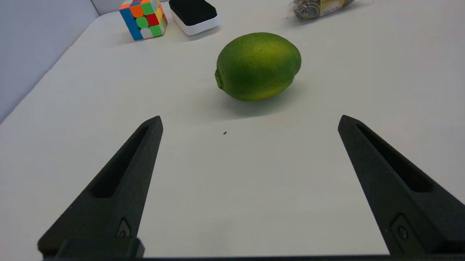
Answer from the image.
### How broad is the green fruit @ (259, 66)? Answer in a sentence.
The green fruit @ (259, 66) is approximately 8.4 centimetres in width.

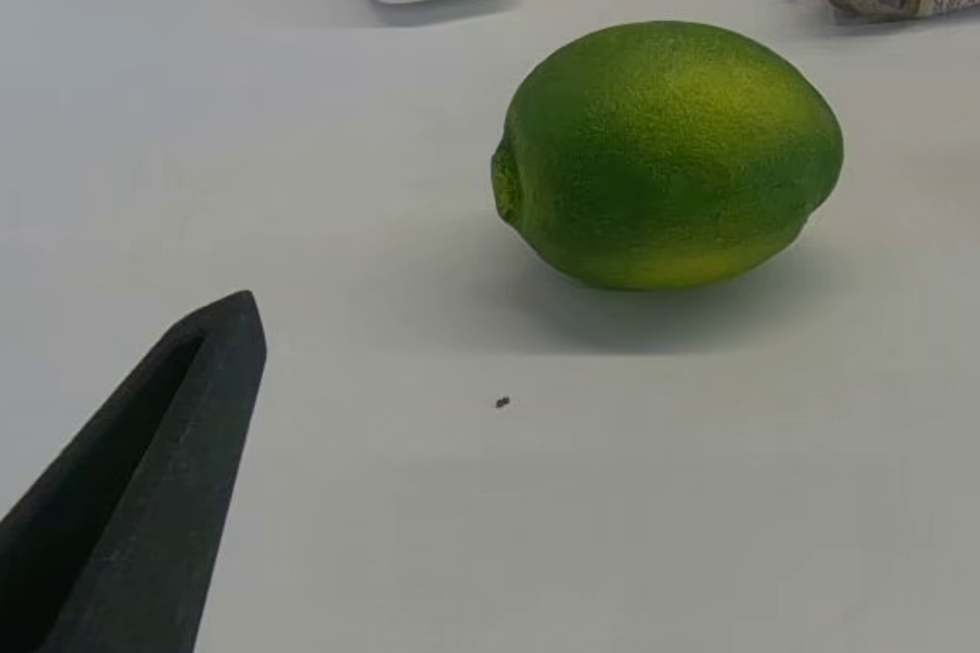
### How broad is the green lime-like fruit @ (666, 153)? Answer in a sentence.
The green lime-like fruit @ (666, 153) is approximately 8.6 centimetres in width.

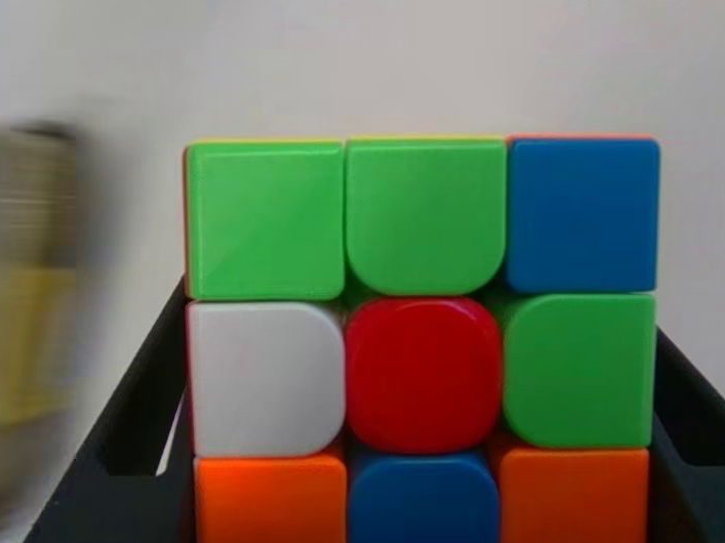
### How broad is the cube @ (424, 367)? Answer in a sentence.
The cube @ (424, 367) is approximately 1.9 centimetres in width.

